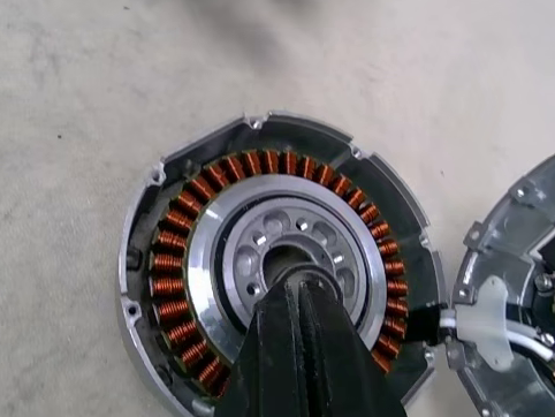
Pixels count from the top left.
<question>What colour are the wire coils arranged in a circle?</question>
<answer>The wire coils are a copper orange colour.</answer>
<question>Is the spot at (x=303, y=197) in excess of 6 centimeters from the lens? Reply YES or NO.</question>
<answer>YES</answer>
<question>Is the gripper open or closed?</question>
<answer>The gripper looks closed, with its black fingers together.</answer>
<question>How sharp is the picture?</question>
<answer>Slightly soft and grainy</answer>
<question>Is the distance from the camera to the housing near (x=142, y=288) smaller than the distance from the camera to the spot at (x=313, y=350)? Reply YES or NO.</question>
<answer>NO</answer>
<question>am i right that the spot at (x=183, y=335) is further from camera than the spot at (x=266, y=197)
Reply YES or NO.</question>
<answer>NO</answer>
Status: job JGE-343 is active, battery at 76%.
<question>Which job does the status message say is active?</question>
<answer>Job JGE-343</answer>
